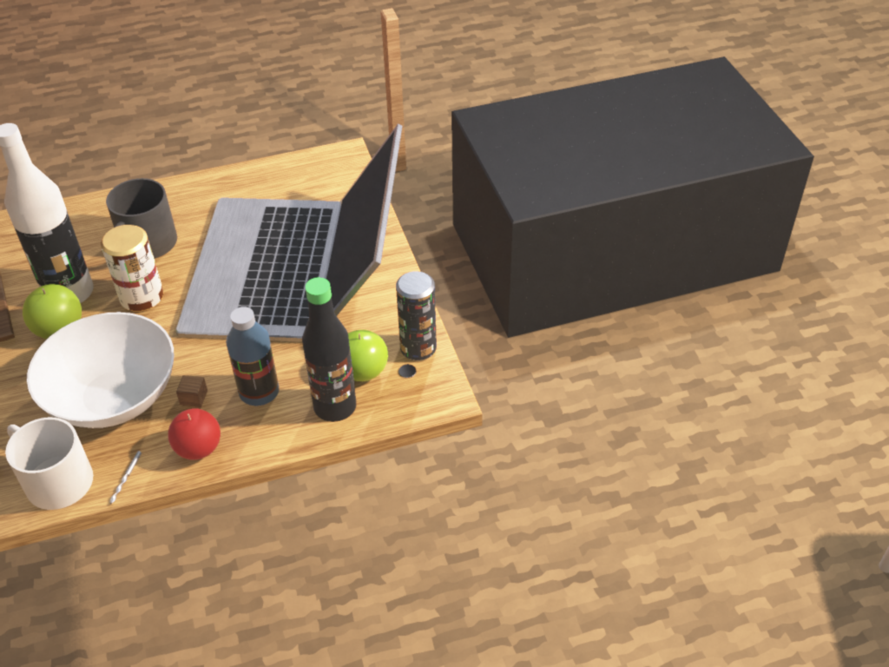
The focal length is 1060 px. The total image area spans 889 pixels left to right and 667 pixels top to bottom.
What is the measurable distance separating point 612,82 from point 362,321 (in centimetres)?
148.7

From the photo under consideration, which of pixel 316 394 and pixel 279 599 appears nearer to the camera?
pixel 316 394

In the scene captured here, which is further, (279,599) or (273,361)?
(279,599)

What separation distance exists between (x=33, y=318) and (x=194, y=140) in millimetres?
1887

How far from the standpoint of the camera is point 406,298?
1434 millimetres

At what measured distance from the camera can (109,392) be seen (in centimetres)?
149.2

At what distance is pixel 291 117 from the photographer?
11.081 ft

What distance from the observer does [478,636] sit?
2.160 metres

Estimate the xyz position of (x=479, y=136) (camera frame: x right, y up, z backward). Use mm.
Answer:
(87, 489, -2648)

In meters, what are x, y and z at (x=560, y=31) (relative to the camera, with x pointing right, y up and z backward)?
(0.402, 1.047, -3.694)

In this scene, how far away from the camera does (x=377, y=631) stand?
2.170 m

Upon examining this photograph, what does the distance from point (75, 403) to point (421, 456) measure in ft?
3.634

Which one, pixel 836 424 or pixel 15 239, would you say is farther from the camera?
pixel 836 424

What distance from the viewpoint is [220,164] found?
322.1 centimetres

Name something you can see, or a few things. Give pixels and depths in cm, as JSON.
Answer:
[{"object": "bowl", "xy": [102, 369], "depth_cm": 152.0}, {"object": "laptop", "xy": [288, 254], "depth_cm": 166.9}]

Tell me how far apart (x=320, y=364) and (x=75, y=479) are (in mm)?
343

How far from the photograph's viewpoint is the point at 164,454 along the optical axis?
142.3 centimetres

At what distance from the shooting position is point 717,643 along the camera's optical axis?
84.26 inches
